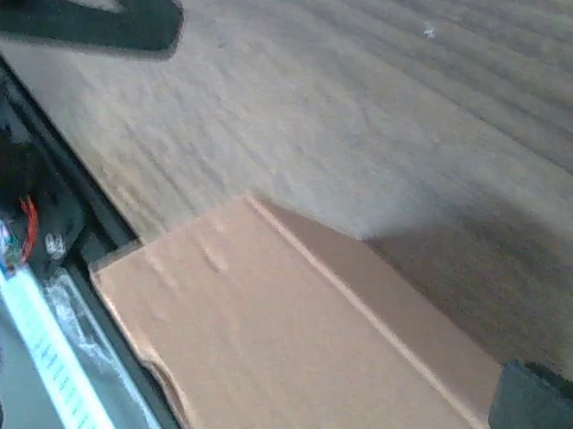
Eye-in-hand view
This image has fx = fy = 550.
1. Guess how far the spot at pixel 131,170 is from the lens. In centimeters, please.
37.9 centimetres
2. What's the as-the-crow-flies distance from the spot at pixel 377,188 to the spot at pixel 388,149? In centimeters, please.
2.0 centimetres
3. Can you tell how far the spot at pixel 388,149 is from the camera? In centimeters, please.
27.5 centimetres
